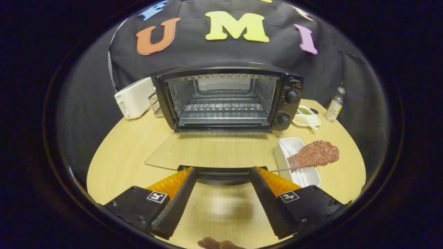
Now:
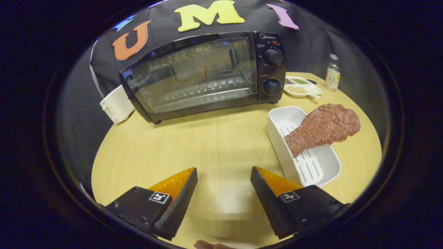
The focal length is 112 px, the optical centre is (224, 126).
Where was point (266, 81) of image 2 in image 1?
[281, 115]
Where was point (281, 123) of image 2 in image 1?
[286, 147]
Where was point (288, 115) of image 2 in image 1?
[291, 143]
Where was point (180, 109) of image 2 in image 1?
[206, 124]
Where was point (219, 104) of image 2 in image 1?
[240, 126]
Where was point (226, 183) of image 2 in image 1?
[242, 187]
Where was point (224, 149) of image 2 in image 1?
[241, 163]
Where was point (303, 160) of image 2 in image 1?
[295, 175]
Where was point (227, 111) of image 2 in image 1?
[243, 132]
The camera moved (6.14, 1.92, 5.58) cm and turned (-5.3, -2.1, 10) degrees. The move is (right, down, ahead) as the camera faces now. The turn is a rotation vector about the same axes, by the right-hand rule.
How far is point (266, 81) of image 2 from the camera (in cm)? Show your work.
In image 1: (281, 115)
Lens distortion: too large to triangulate
Depth by eye ≈ 18.7 cm
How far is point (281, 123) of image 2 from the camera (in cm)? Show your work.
In image 1: (286, 147)
Lens distortion: too large to triangulate
Depth by eye ≈ 19.3 cm
